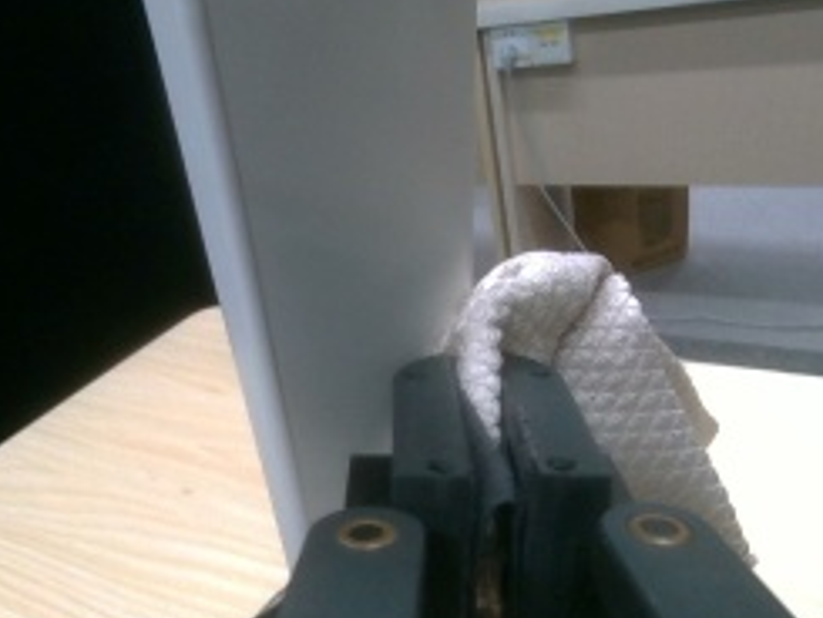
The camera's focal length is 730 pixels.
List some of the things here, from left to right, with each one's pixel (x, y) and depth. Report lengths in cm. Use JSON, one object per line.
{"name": "white power outlet", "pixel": [532, 45], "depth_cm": 148.4}
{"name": "brown cardboard box", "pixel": [636, 230], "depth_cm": 185.0}

